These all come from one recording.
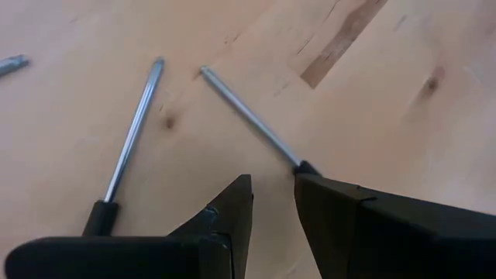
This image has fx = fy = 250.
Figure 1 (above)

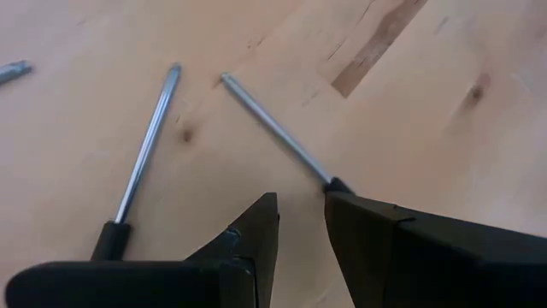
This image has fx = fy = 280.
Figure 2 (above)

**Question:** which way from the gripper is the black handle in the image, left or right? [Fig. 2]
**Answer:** left

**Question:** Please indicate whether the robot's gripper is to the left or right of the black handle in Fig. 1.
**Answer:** right

